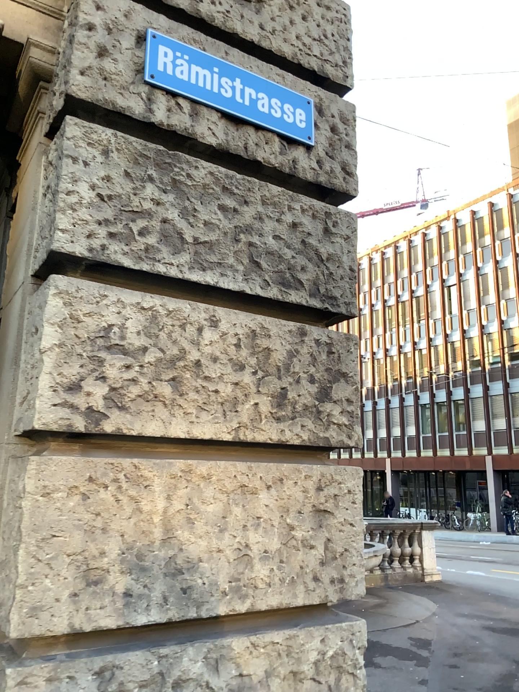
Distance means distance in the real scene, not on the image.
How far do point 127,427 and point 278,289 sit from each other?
733mm

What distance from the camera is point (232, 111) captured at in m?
2.07

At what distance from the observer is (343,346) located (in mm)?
2133

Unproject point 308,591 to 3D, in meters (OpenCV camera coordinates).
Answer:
(0.16, 0.83, 1.87)

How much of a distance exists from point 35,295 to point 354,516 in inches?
51.5

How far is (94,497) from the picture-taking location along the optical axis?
1566mm

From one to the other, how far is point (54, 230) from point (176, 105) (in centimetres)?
65

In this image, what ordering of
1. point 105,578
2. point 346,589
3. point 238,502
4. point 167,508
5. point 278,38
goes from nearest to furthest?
point 105,578 → point 167,508 → point 238,502 → point 346,589 → point 278,38

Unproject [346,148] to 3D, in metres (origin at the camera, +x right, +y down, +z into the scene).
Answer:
(0.35, -0.77, 2.32)

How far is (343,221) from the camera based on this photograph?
2.28m

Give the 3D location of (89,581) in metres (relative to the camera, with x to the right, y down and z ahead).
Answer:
(-0.45, 0.64, 1.51)

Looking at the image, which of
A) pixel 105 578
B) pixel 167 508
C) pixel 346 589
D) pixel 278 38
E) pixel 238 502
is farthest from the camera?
pixel 278 38

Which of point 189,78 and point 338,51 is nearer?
point 189,78

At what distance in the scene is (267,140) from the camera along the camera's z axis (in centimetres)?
214

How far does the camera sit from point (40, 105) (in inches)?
81.7

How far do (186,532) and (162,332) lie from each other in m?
0.60

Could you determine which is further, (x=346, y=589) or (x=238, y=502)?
(x=346, y=589)

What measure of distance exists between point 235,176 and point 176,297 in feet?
1.72

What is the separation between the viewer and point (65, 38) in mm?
1862

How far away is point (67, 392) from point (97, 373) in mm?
99

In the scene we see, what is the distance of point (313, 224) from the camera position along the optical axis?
2.18 metres

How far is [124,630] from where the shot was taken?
163 cm

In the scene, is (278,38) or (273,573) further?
(278,38)
